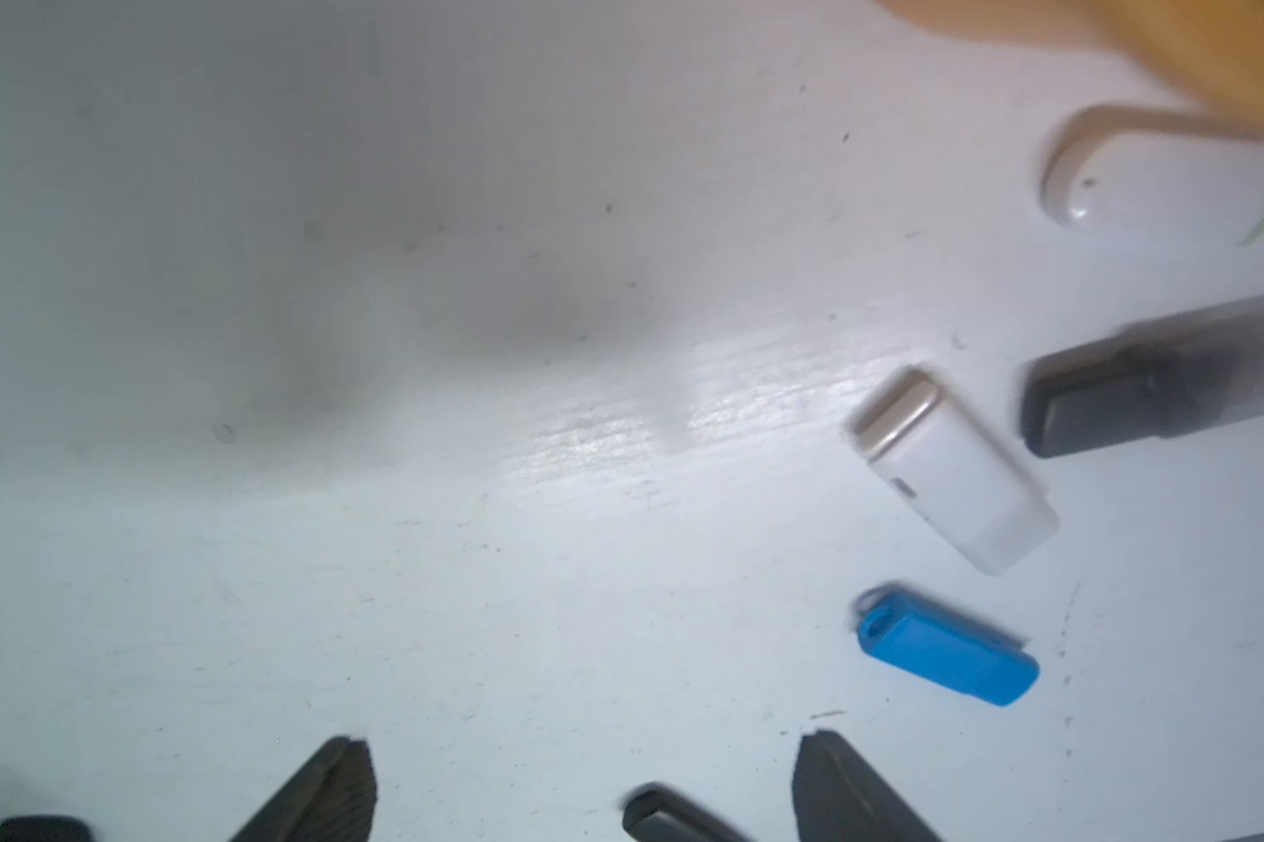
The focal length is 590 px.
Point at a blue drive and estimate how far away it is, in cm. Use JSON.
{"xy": [911, 634], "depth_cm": 15.0}
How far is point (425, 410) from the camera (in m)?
0.122
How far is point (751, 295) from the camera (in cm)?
11.5
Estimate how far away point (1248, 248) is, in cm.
11.7
